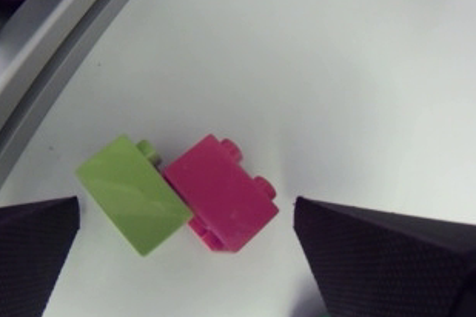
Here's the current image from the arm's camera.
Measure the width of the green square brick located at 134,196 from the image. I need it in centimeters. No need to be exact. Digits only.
2
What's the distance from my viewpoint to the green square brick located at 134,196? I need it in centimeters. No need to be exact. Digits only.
9
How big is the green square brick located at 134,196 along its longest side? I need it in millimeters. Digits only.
30
